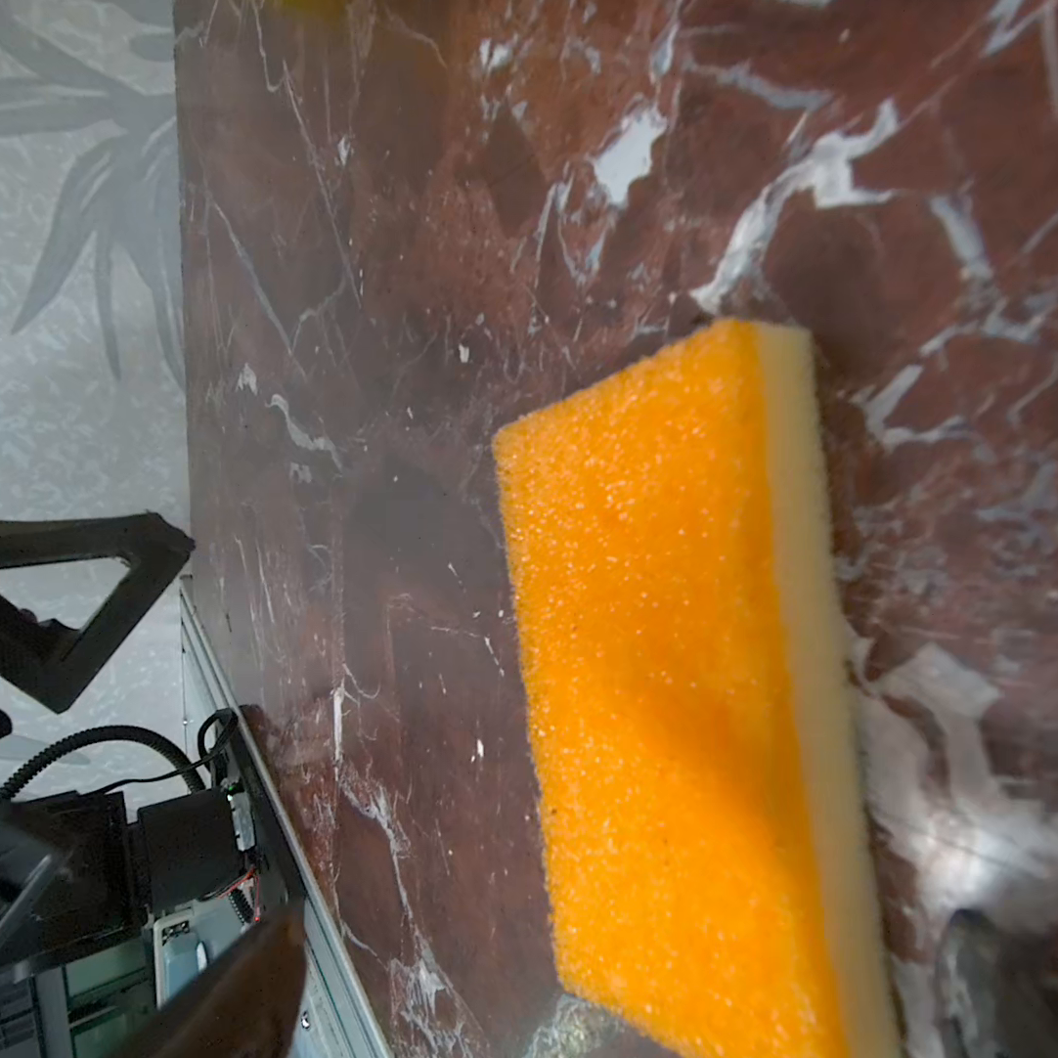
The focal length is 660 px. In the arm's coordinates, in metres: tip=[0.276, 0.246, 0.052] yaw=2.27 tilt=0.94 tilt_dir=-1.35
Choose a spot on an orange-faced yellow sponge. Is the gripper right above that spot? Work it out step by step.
Orange-faced yellow sponge: at (666, 475)
Spot straight below the gripper: (713, 878)
Error right in the picture ≈ -0.010 m
Error up in the picture ≈ 0.062 m
Picture right, in the arm's axes = (cos(yaw), sin(yaw)) = (cos(2.27), sin(2.27)) = (-0.644, 0.765)
Picture up, in the arm's axes = (-sin(yaw), cos(yaw)) = (-0.765, -0.644)
Move = error right × picture right + error up × picture up = -0.010 × (-0.644, 0.765) + 0.062 × (-0.765, -0.644) = (-0.041, -0.048) m
New position = tip + move = (0.276, 0.246) + (-0.041, -0.048) = (0.235, 0.198) m
Length of the move = √((-0.041)² + (-0.048)²) = 0.063 m
Lined up (within 0.02 m)? 0.063 ≥ 0.02, so no
